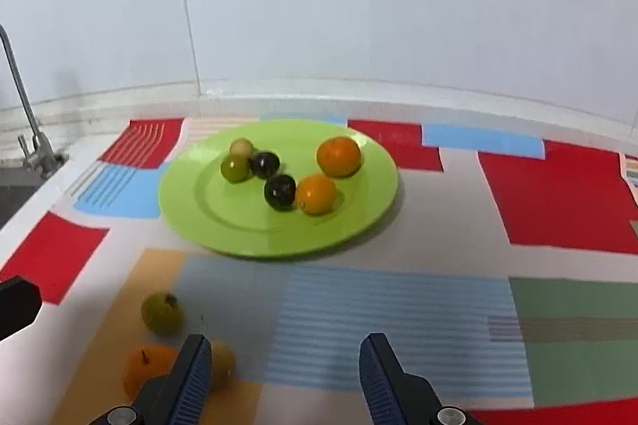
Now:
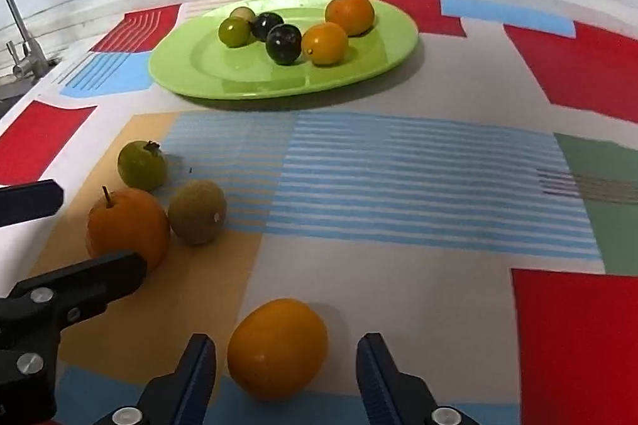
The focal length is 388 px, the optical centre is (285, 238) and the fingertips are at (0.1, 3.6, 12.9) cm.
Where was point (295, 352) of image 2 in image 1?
out of view
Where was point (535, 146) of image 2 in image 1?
[489, 294]
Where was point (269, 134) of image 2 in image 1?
[268, 286]
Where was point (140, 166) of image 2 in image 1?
[161, 315]
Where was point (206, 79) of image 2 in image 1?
[210, 221]
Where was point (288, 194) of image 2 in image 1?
[283, 347]
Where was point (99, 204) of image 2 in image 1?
[134, 358]
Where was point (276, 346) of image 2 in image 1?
out of view
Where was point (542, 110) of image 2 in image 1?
[501, 252]
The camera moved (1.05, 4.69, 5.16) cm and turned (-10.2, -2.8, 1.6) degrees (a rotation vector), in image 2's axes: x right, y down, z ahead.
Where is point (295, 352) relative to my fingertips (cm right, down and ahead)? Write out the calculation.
Match in image 1: out of view, so can't triangulate
Estimated depth ≈ 11.3 cm
Right of the camera = (x − centre x) × depth ÷ focal length = (295 − 285) × 11.3 ÷ 388 = 0.3 cm
Down from the camera = (y − centre y) × depth ÷ focal length = (352 − 238) × 11.3 ÷ 388 = 3.3 cm
Offset = (right, down, depth) − fingertips = (0.3, 3.3, 11.3) − (0.1, 3.6, 12.9) = (0.2, -0.3, -1.6) cm
Would closing now pinch that exact spot? yes
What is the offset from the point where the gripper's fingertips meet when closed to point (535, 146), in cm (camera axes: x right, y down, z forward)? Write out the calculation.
Match in image 1: (489, 294)
Lens distortion: too large to triangulate
Estimated depth ≈ 19.3 cm
Right of the camera ≈ 15.0 cm
Down from the camera ≈ -5.5 cm
Offset = (right, down, depth) − fingertips = (15.0, -5.5, 19.3) − (0.1, 3.6, 12.9) = (14.9, -9.1, 6.4) cm
Would closing now pinch that exact spot? no
